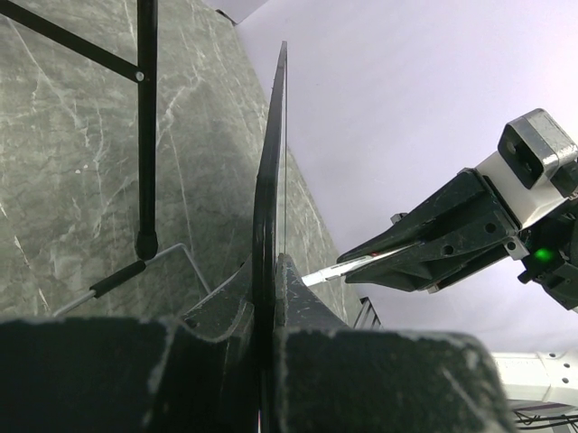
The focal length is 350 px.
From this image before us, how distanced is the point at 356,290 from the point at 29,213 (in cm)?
66.1

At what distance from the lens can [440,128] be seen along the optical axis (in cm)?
70.0

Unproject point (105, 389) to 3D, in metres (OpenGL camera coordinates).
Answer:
(-0.016, -0.015, -0.031)

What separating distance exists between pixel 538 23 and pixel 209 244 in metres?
0.681

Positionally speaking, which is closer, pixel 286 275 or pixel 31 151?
pixel 286 275

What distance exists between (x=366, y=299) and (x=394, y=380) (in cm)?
81.9

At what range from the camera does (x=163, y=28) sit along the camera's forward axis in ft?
1.705

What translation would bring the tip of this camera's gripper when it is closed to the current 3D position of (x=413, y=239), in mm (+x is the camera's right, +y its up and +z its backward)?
(107, 1, -135)

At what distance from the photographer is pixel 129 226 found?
1.074ft

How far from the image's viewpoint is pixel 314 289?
0.608m

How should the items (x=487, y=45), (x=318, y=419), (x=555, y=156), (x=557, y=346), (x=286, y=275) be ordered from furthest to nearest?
(x=557, y=346) > (x=487, y=45) > (x=555, y=156) > (x=286, y=275) > (x=318, y=419)

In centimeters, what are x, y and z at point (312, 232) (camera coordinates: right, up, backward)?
(4.8, -2.7, -70.3)

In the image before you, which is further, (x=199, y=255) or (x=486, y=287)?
(x=486, y=287)

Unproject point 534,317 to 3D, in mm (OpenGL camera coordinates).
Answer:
(497, -200, -705)

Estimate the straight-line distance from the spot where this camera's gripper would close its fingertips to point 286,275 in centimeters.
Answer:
3.7

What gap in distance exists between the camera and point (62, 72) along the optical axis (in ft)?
1.082

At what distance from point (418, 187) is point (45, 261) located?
2.199 ft

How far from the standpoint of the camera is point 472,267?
0.285 metres

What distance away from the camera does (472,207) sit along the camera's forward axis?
0.270 meters

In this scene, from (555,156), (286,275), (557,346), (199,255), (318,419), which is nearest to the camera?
(318,419)

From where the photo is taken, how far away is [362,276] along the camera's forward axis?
275mm

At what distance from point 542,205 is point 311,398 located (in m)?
0.278

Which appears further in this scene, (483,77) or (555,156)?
(483,77)

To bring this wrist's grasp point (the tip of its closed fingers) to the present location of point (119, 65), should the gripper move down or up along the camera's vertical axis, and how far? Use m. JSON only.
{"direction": "up", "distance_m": 0.124}

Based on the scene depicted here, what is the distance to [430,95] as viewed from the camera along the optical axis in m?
0.696

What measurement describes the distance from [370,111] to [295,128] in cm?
17.0

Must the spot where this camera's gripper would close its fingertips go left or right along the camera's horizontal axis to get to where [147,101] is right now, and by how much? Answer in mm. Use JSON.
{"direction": "left", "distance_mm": 95}
